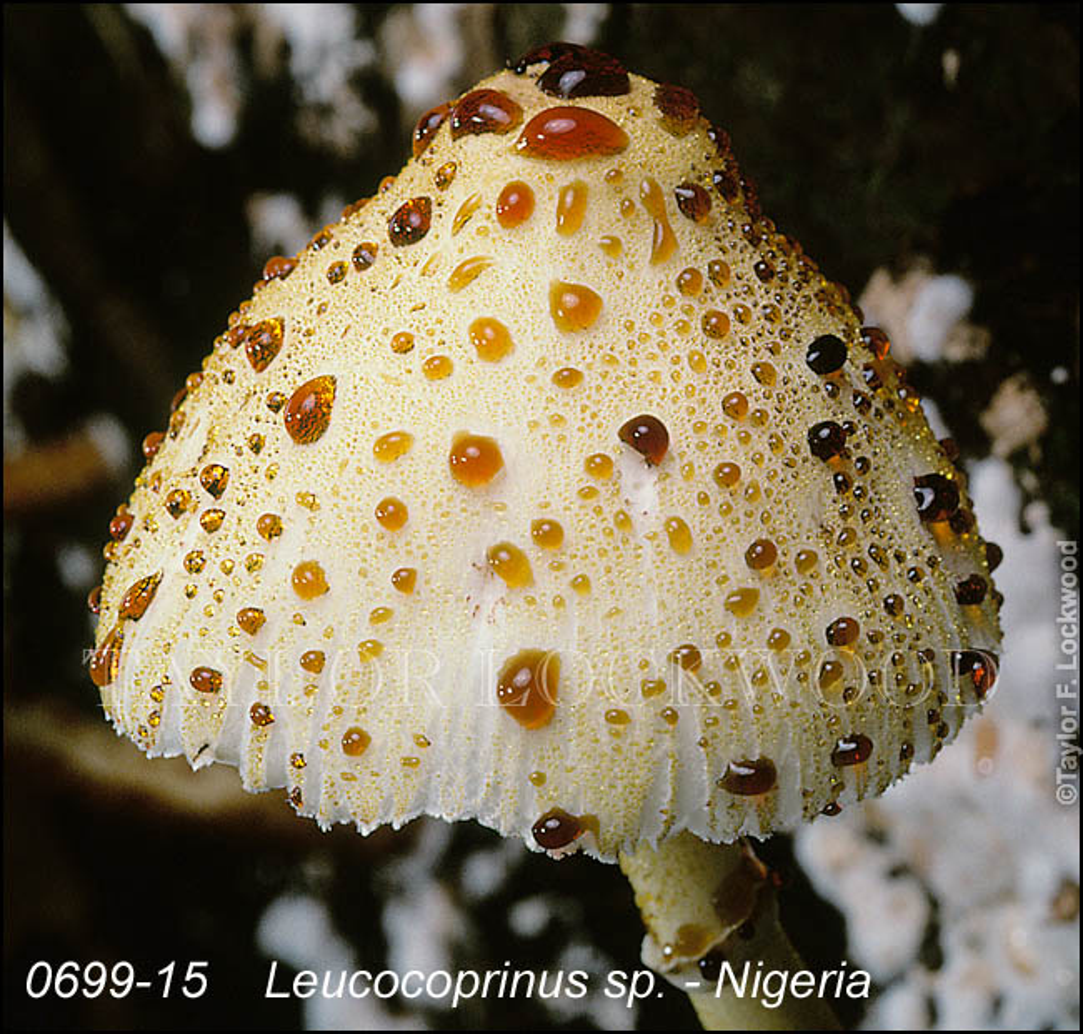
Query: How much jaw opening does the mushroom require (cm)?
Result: 3.0 cm
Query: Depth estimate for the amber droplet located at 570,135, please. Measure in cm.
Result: 5.2 cm
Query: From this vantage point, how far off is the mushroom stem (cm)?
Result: 6.4 cm
